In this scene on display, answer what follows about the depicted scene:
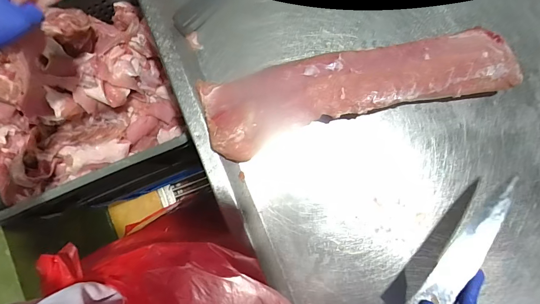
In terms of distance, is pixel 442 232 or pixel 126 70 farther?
pixel 126 70

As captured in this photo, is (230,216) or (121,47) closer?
(230,216)

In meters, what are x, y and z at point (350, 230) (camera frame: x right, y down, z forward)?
(0.126, 0.122, 0.513)

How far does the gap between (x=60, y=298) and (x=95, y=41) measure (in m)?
0.569

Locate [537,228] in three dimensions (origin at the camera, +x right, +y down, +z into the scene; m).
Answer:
(0.418, 0.119, 0.514)

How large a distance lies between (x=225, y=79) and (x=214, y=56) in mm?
45

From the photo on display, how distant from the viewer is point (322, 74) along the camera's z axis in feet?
1.573

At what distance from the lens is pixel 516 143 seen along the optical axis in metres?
0.524

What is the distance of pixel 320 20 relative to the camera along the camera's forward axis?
538 millimetres

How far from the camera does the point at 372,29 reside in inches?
21.24

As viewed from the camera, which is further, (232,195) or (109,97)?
(109,97)

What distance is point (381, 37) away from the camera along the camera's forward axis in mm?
537

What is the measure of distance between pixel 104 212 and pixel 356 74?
1134mm

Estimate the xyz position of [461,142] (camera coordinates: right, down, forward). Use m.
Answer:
(0.303, -0.015, 0.520)

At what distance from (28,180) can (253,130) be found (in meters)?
0.514

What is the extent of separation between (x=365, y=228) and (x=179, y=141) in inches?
13.92

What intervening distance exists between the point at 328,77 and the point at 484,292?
16.37 inches

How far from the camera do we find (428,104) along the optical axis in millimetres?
525

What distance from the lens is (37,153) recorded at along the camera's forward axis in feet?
2.207

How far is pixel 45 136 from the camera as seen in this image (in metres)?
0.689

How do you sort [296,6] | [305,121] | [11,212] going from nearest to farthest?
[305,121], [296,6], [11,212]

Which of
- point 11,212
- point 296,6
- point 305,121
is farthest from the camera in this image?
point 11,212

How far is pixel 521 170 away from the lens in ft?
1.695
